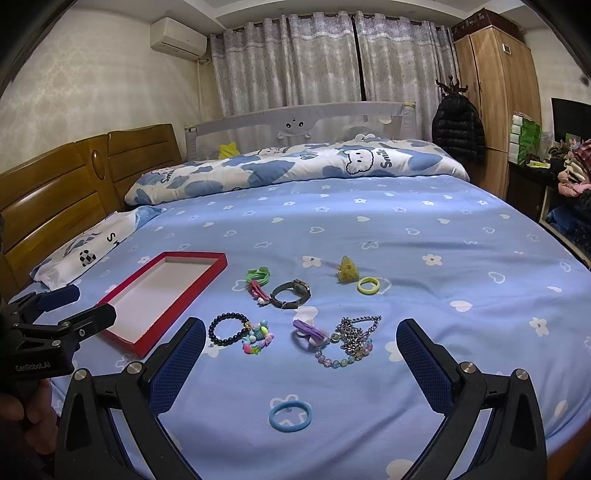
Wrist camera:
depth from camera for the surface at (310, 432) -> 6.4 inches
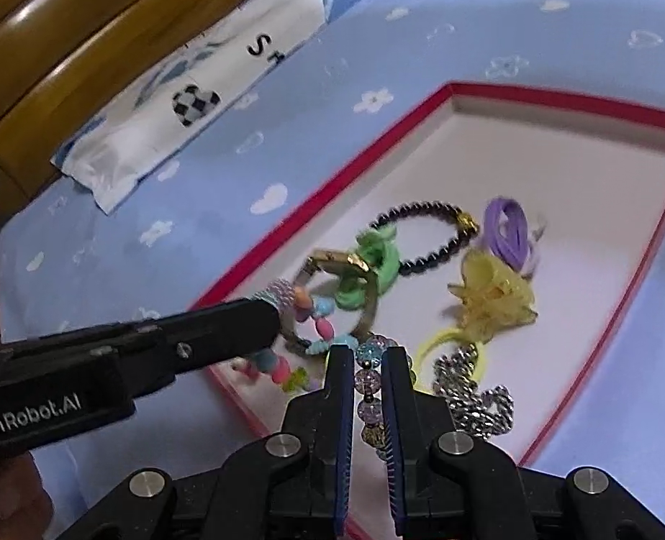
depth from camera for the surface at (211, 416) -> 9.7 inches
